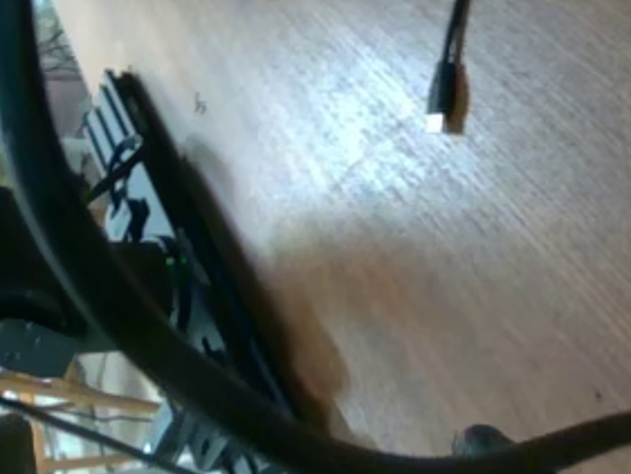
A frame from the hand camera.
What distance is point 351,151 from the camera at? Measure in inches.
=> About 13.4 inches
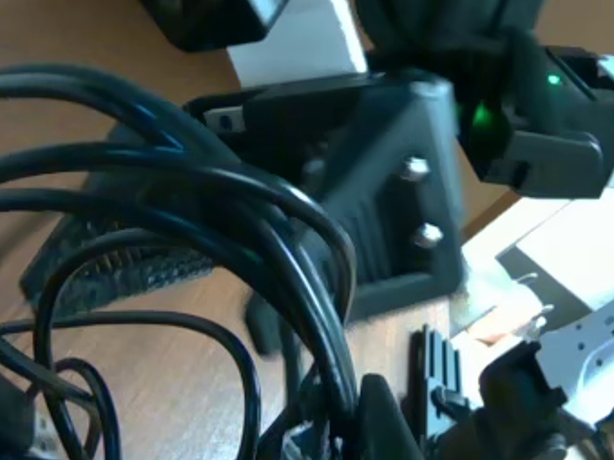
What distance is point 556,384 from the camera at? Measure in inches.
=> About 17.5 inches
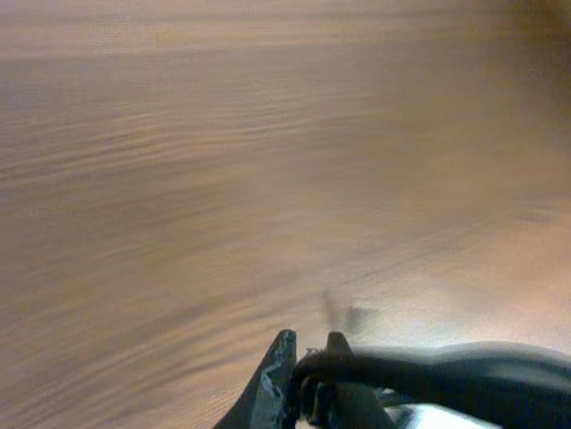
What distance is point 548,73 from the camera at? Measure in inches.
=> About 22.1 inches
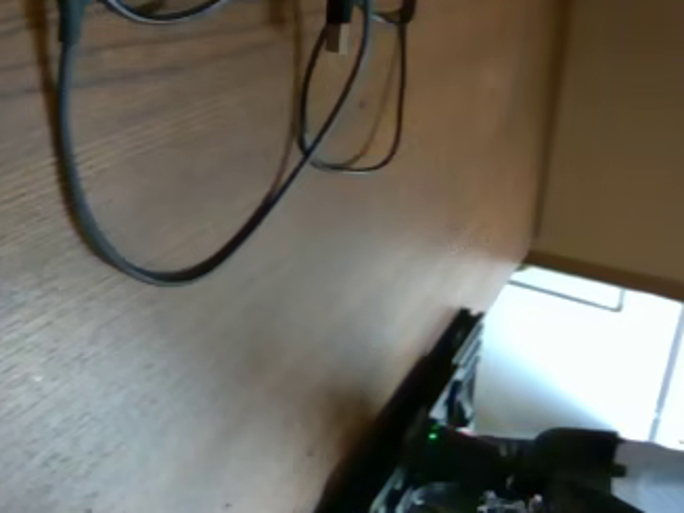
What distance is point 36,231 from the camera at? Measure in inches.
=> About 7.8 inches
